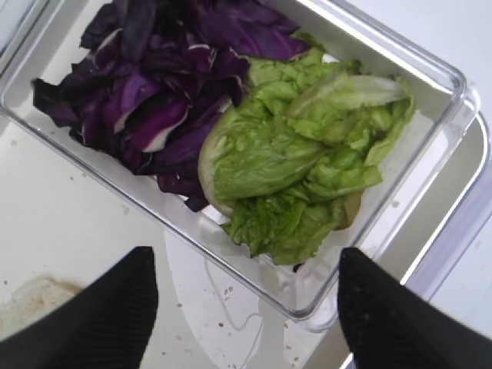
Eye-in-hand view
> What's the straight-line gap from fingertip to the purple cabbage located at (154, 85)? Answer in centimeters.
Close to 13.2cm.
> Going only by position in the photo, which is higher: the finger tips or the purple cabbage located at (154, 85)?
In the photo, the purple cabbage located at (154, 85) appears higher than the finger tips.
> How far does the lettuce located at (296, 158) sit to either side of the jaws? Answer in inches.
My estimate is 1.0in to the right.
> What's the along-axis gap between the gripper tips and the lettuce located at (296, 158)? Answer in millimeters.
90mm ahead.
